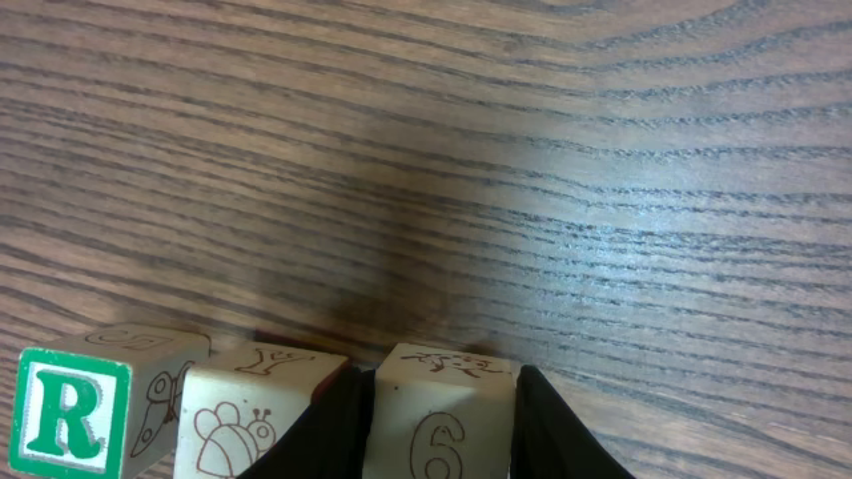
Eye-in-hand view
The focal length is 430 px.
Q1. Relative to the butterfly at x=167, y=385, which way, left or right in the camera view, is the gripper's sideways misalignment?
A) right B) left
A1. A

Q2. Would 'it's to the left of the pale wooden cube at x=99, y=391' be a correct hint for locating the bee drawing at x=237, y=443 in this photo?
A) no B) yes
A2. A

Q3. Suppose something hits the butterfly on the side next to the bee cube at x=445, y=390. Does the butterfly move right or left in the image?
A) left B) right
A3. A

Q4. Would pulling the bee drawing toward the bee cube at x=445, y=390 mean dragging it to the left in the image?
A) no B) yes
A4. A

